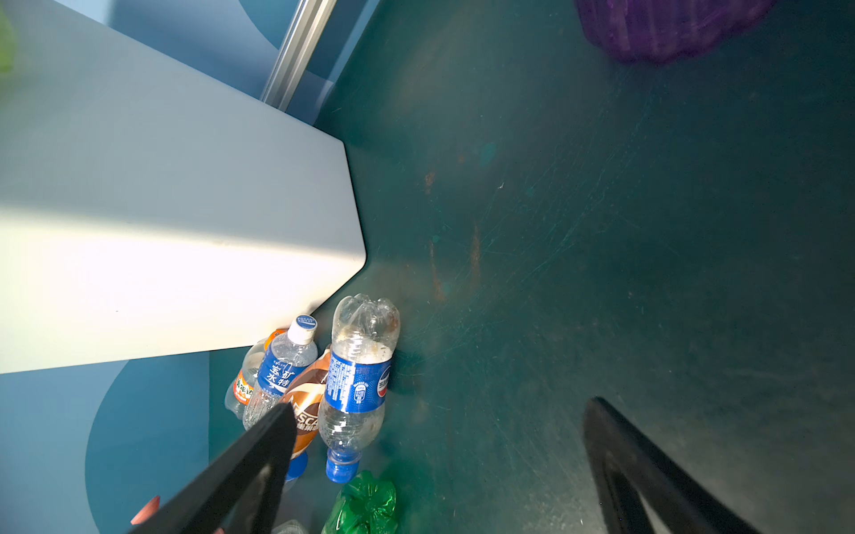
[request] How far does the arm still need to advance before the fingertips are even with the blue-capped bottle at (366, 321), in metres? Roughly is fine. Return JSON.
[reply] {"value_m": 0.15}
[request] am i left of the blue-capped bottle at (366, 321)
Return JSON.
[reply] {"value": false}
